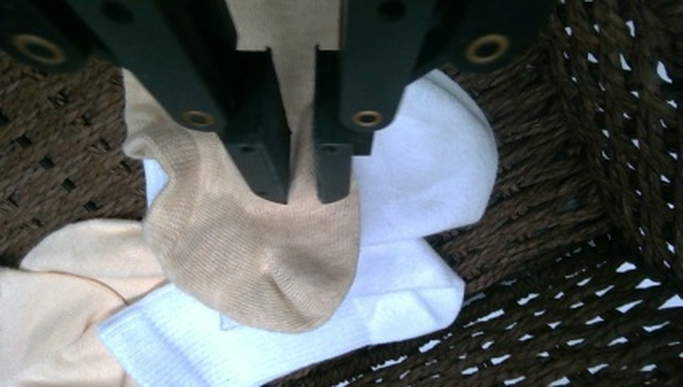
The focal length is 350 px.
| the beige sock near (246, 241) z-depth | 9.9 centimeters. |
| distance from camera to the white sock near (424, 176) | 13.0 centimeters. |
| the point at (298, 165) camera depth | 9.9 centimeters. |
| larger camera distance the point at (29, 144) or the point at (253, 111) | The point at (29, 144). |
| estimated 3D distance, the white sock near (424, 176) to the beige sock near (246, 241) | 6.8 centimeters. |
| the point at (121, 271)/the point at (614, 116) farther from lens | The point at (121, 271). |
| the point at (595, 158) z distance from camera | 13.3 centimeters. |
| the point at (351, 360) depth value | 17.8 centimeters. |
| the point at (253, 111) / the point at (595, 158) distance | 13.0 centimeters. |
